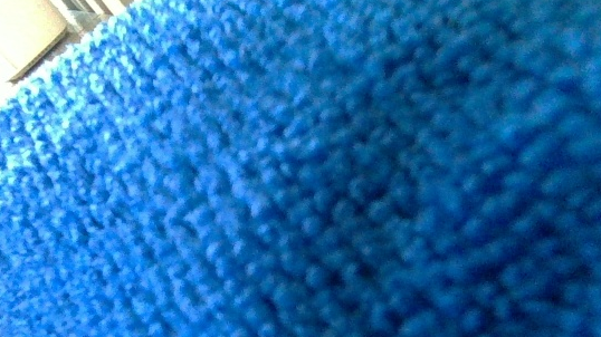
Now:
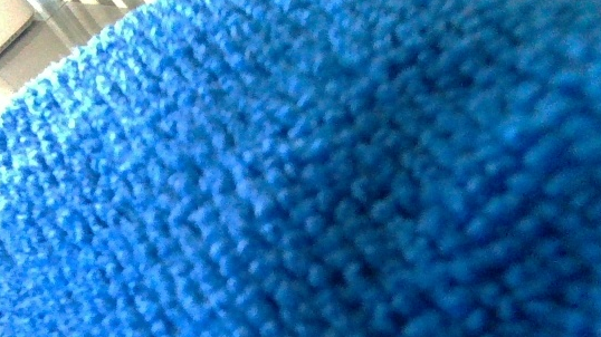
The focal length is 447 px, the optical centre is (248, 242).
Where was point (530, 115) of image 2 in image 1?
moved
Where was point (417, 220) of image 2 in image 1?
moved
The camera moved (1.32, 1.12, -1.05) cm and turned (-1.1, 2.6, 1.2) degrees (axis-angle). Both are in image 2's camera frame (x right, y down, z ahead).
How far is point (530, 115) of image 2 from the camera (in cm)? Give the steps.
Match in image 1: it moved, so can't triangulate
Depth by eye ≈ 4.6 cm
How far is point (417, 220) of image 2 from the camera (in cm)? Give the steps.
Match in image 1: it moved, so can't triangulate
Depth by eye ≈ 4.8 cm
